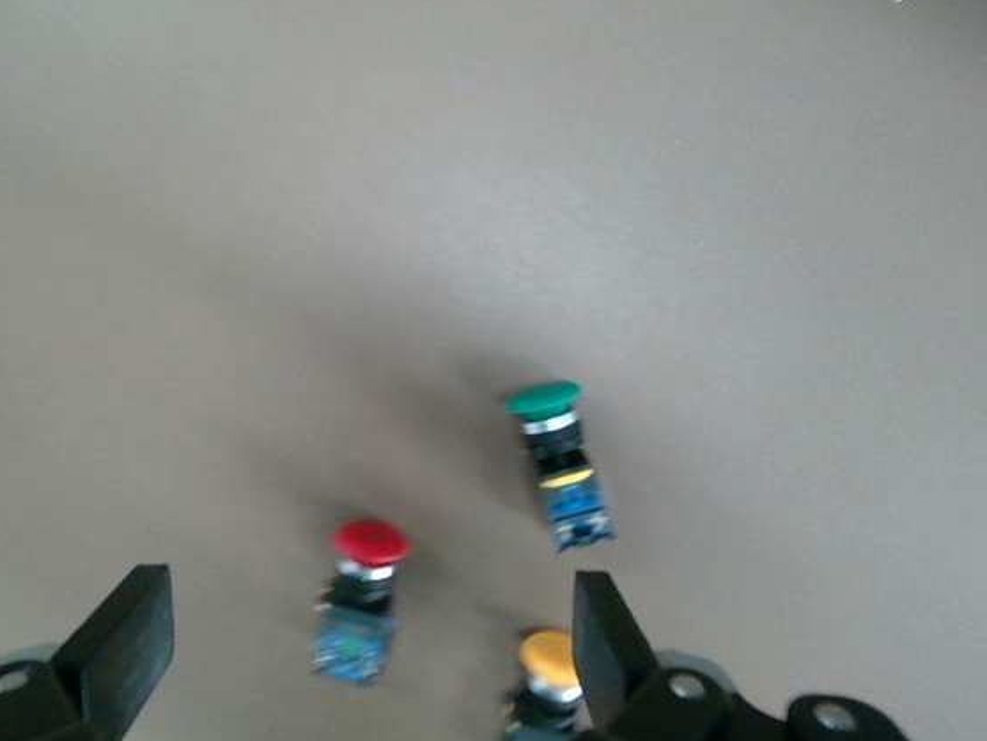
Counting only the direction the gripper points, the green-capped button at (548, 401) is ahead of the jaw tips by 168 millimeters.
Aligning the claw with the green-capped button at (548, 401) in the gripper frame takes 72 millimeters right and 10 millimeters up.
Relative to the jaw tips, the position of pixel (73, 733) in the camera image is lower.
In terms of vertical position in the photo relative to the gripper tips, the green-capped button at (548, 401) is further up.
